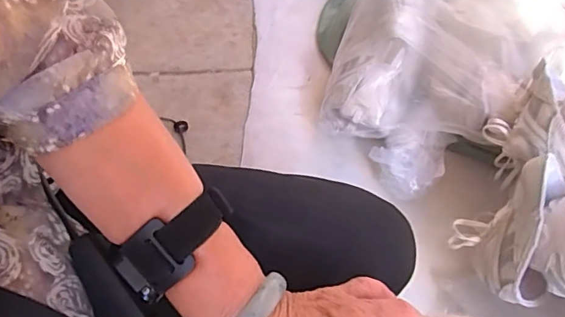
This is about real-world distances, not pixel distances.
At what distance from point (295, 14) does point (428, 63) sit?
15.34 inches

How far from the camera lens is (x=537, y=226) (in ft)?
2.038

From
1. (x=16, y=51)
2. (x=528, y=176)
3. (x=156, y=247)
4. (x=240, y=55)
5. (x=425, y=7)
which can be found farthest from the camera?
(x=240, y=55)

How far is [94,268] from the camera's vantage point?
0.295m

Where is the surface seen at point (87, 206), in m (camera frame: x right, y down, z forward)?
(-0.113, 0.028, 0.272)

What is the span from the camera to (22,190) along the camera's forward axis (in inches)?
11.76

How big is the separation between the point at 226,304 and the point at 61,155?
0.123 m

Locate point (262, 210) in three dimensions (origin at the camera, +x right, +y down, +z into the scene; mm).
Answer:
(-17, 40, 375)

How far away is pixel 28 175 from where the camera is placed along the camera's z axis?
0.985 ft

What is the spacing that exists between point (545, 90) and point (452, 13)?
0.756 ft

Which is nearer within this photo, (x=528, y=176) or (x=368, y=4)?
(x=528, y=176)

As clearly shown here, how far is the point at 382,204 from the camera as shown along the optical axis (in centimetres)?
43.4

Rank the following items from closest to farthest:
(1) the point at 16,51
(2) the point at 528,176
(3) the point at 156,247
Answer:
(1) the point at 16,51, (3) the point at 156,247, (2) the point at 528,176

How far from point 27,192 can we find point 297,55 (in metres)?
0.791

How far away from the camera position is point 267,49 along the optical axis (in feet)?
3.438

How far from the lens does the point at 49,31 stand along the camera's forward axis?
23.3cm

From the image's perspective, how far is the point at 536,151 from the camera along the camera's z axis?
2.196ft

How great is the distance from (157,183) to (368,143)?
661 mm

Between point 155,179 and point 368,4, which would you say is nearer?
point 155,179

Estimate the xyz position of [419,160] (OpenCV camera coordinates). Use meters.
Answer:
(0.232, 0.002, 0.843)

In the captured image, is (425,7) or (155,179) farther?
(425,7)

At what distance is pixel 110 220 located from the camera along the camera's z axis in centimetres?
26.8

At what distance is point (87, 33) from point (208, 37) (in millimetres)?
837
